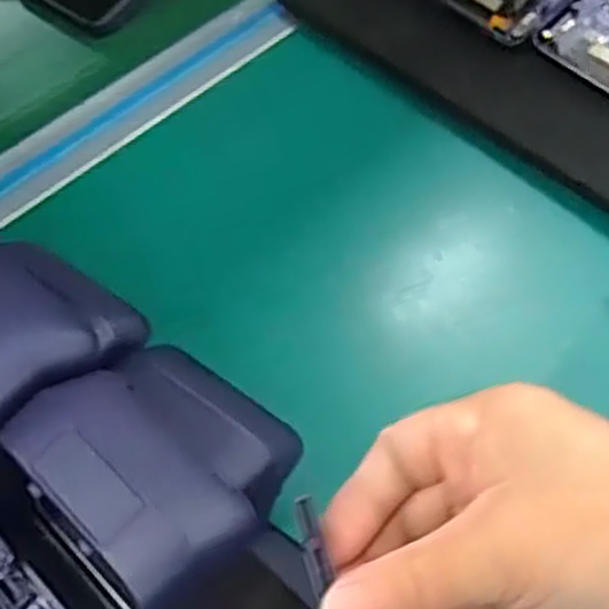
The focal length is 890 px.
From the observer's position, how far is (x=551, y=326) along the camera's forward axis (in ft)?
1.424

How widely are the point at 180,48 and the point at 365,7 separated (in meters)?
0.115

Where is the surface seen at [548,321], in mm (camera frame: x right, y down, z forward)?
(123, 9, 435)

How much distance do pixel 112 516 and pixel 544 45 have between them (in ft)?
1.205

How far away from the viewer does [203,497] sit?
0.839 feet

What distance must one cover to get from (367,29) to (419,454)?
343 millimetres

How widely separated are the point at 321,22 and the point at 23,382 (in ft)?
1.089

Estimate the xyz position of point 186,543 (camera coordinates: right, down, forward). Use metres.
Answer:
(-0.032, 0.065, 0.245)

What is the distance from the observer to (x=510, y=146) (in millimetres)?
476

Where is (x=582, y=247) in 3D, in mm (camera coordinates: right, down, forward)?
(142, -30, 445)

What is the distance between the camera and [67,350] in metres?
0.296

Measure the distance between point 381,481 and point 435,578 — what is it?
1.52 inches

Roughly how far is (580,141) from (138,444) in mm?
303

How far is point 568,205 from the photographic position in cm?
45.5

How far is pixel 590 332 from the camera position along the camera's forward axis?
0.427 m

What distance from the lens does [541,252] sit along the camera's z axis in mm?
450

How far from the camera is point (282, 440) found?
335mm

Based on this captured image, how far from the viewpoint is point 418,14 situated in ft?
1.729
